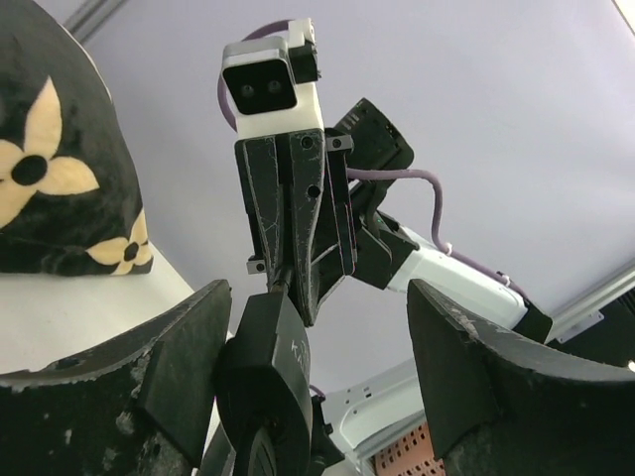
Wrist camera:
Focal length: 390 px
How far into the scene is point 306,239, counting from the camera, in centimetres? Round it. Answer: 22 cm, roughly.
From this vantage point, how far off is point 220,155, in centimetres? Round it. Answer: Close to 76 cm.
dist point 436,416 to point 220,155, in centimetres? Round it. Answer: They're about 73 cm apart.
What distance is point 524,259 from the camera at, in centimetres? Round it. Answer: The depth is 78 cm.
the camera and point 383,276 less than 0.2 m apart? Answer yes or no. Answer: no
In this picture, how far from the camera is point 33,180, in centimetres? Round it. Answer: Close to 39 cm.
